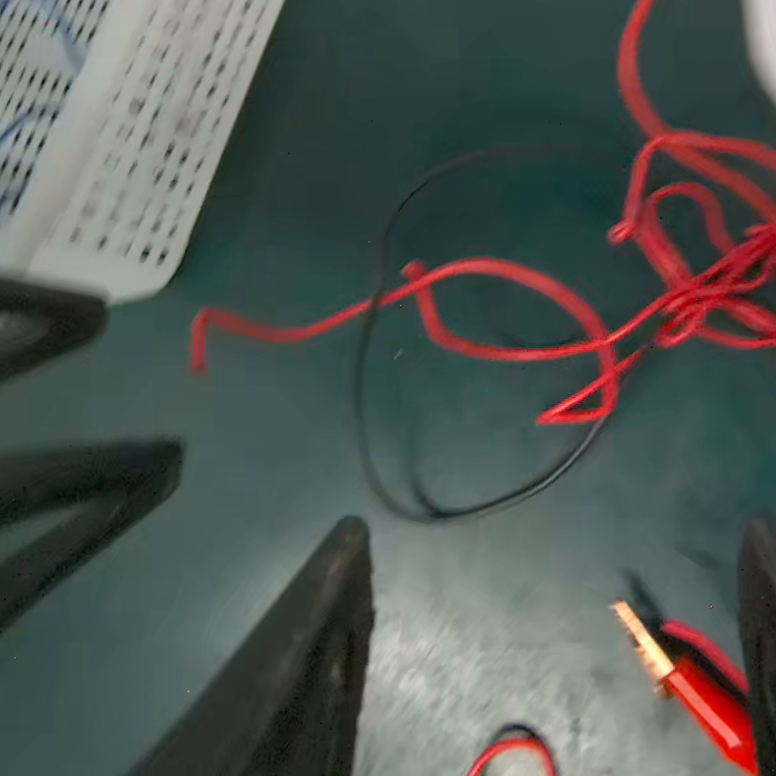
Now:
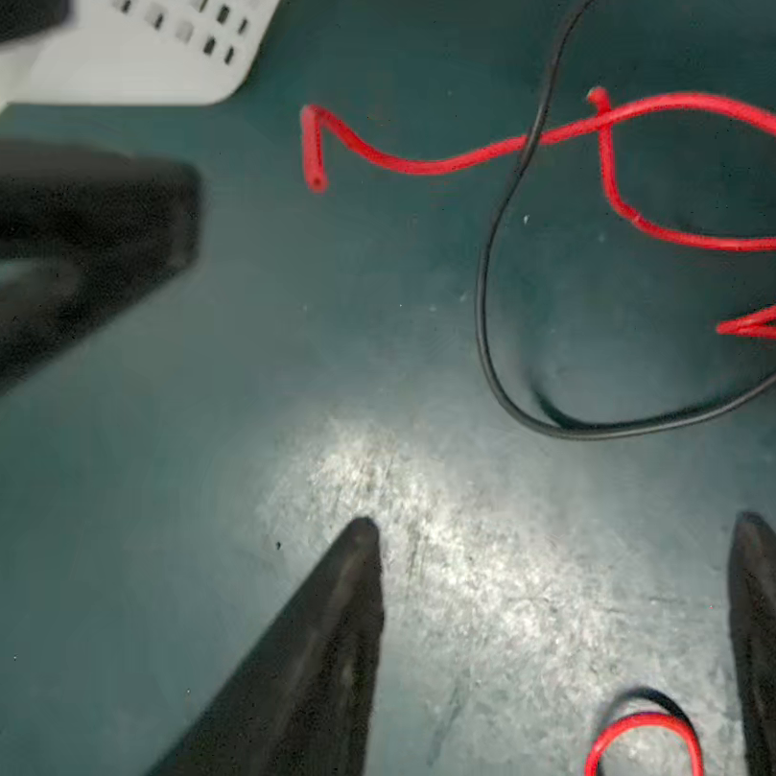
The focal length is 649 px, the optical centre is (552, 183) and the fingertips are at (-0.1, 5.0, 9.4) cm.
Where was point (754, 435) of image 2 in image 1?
[572, 500]
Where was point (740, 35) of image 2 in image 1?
[533, 201]
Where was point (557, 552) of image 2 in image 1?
[438, 621]
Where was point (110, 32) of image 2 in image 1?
[68, 259]
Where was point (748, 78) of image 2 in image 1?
[538, 233]
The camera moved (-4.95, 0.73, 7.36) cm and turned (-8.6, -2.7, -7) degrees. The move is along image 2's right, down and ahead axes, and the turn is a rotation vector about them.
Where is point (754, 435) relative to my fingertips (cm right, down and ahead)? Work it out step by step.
In image 1: (572, 500)
Lens distortion: small
Without the rotation = (572, 500) rotated by (8.6, 2.7, 7) degrees = (570, 389)
Disparity in x = 570 − 754 = -184 px
Pixels from centre = 570 − 552 = 18 px
Depth = (focal length × move right − pixels from centre × move ahead) ÷ disparity = (649 × (-4.95) − 18 × 7.36) ÷ (-184) = (-3212.55 − 132.48) ÷ (-184) = -3345.03 ÷ (-184) = 18.2 cm
Right of the camera ≈ 5.6 cm
Down from the camera ≈ 6.6 cm
Offset = (right, down, depth) − fingertips = (5.6, 6.6, 18.2) − (-0.1, 5.0, 9.4) = (5.7, 1.6, 8.8) cm
If I closed now, would that point be between the fingertips? no
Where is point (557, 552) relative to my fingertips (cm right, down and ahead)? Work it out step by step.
In image 1: (438, 621)
Lens distortion: small
Without the rotation = (438, 621) rotated by (8.6, 2.7, 7) degrees = (435, 475)
Disparity in x = 435 − 557 = -122 px
Pixels from centre = 435 − 552 = -117 px
Depth = (focal length × move right − pixels from centre × move ahead) ÷ disparity = (649 × (-4.95) − (-117) × 7.36) ÷ (-122) = (-3212.55 − (-861.12)) ÷ (-122) = -2351.43 ÷ (-122) = 19.3 cm
Right of the camera ≈ 0.1 cm
Down from the camera ≈ 10.3 cm
Offset = (right, down, depth) − fingertips = (0.1, 10.3, 19.3) − (-0.1, 5.0, 9.4) = (0.2, 5.3, 9.9) cm
If I closed now, would that point be between the fingertips? no
